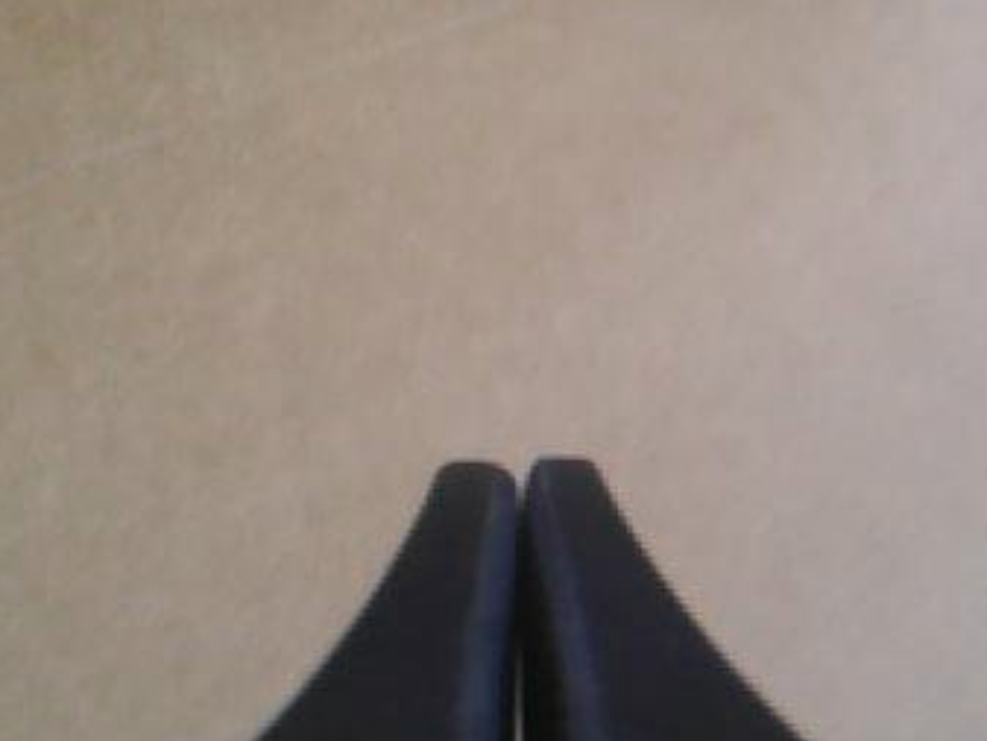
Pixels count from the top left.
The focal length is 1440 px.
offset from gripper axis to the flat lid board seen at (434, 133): 15 millimeters left, 37 millimeters down.
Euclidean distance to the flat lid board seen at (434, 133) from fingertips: 226 millimeters.
